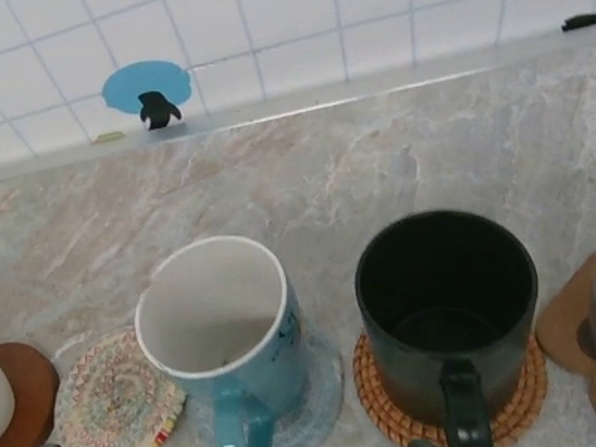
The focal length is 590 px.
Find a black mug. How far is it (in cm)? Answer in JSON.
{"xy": [447, 281], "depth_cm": 32.2}
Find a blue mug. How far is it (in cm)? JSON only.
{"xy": [218, 311], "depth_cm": 34.8}
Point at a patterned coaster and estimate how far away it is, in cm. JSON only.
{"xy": [118, 408], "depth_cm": 40.0}
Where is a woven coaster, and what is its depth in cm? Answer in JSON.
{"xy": [523, 408], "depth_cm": 31.8}
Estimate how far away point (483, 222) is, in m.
0.279
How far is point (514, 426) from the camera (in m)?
0.314
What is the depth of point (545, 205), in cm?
38.7
